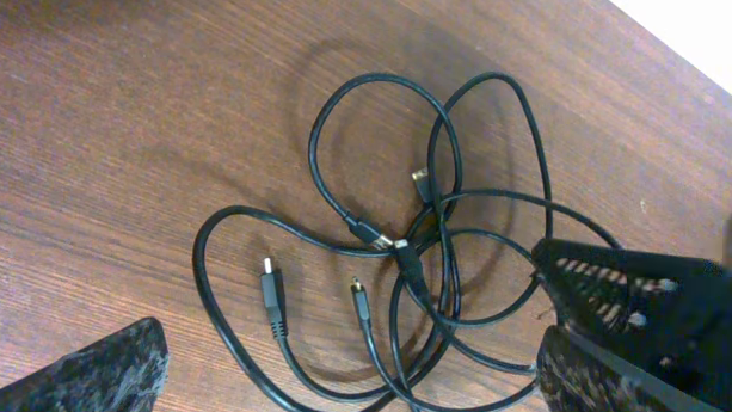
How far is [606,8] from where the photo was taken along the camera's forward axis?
16.26 inches

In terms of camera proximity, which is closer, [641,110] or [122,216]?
[122,216]

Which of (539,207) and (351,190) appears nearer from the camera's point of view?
(351,190)

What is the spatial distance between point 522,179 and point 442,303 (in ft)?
0.44

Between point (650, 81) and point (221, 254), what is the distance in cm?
47.4

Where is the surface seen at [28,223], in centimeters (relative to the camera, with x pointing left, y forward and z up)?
(19.0, 21.3, -1.0)

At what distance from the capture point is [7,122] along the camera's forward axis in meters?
0.21

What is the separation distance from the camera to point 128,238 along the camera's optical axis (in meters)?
0.23

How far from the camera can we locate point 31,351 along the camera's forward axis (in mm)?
208

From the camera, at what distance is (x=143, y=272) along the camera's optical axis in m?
0.23

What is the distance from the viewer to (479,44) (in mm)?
345

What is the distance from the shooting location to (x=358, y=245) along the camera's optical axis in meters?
0.28

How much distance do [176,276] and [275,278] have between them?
61mm

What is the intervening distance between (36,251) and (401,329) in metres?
0.23

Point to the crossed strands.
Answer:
(394, 248)

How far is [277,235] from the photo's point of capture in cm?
26.3

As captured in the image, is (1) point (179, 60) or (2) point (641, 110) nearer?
(1) point (179, 60)

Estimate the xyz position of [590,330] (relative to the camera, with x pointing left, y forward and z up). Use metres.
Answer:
(-0.111, 0.193, -0.062)
